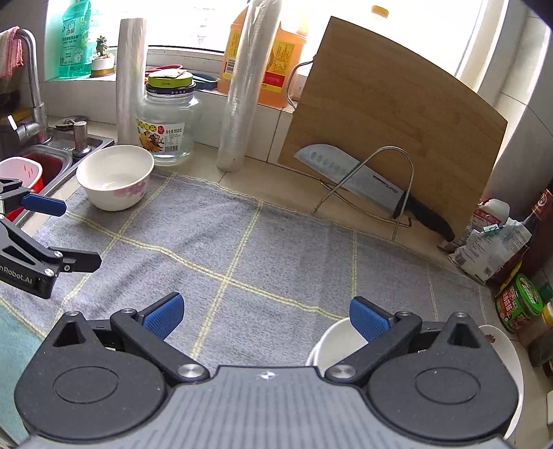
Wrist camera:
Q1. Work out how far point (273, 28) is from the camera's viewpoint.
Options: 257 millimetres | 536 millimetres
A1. 257 millimetres

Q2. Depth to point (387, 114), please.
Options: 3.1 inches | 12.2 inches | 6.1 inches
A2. 12.2 inches

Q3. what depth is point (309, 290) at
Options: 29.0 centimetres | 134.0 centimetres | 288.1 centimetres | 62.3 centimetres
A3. 29.0 centimetres

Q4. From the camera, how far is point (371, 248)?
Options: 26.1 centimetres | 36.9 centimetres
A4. 36.9 centimetres

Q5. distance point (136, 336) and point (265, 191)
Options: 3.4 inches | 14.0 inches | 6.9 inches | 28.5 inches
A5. 14.0 inches

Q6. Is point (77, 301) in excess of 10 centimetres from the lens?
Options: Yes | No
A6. Yes

